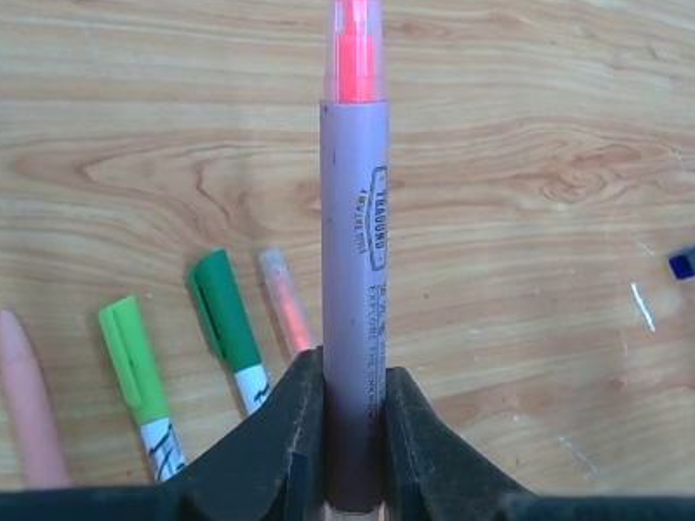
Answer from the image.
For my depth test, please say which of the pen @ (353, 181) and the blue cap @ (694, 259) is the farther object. the blue cap
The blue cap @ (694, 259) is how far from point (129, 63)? around 11.3 inches
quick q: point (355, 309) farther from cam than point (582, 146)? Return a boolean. false
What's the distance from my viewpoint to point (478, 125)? around 12.7 inches
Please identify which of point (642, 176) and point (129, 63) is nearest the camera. point (129, 63)
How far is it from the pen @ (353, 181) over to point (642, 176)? around 12.1 inches
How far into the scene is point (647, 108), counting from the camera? around 15.3 inches
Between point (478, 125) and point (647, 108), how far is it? around 5.1 inches
